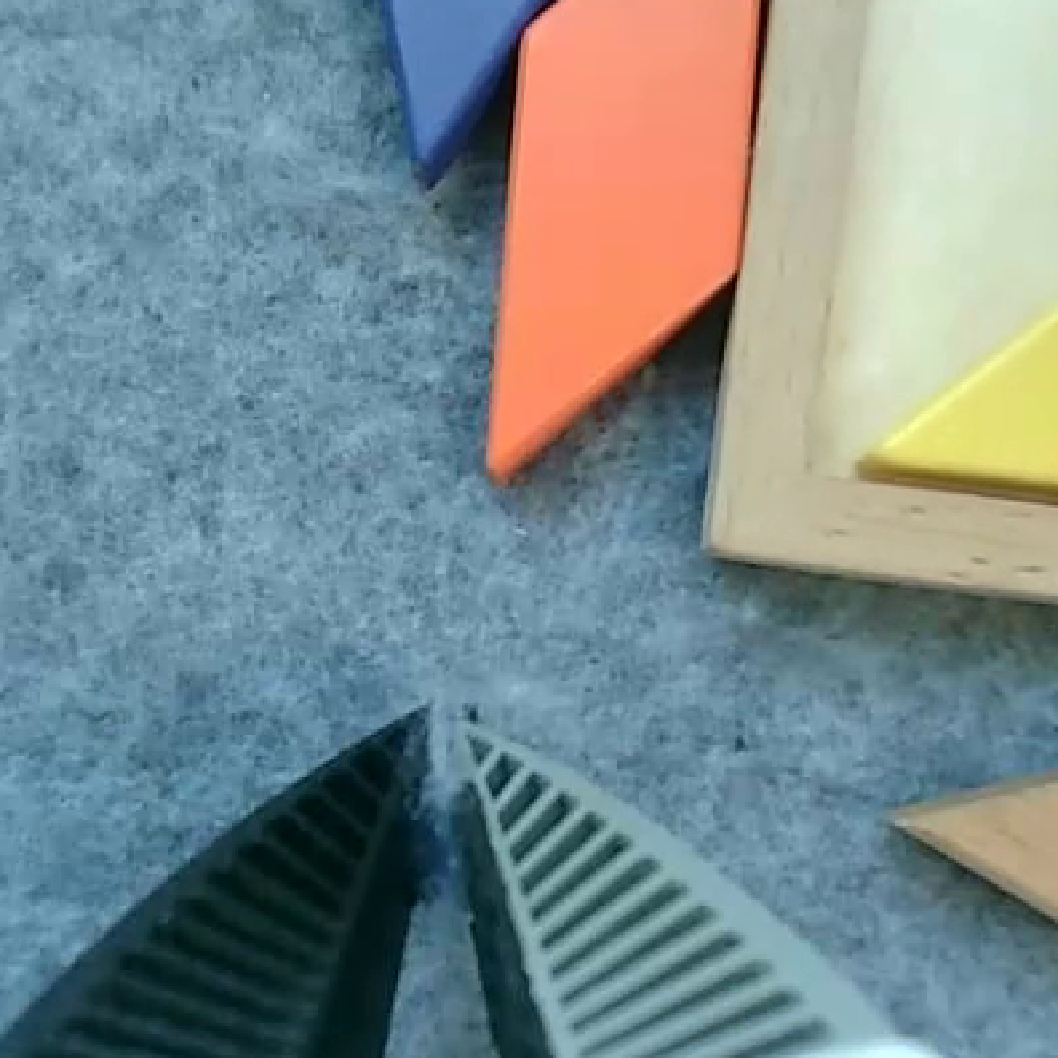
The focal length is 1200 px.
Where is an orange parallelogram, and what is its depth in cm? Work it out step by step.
Pixel: (637, 62)
Endpoints: (511, 191), (742, 211)
Size in the image = sqrt((742 - 511)^2 + (211 - 191)^2) = 232 px
Physical size: about 2.4 cm
Distance = focal length * physical size / size in the image = 1200 * 2.4 / 232 = 12.4 cm
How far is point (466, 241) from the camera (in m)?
0.134
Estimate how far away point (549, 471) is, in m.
0.132
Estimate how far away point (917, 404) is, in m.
0.127
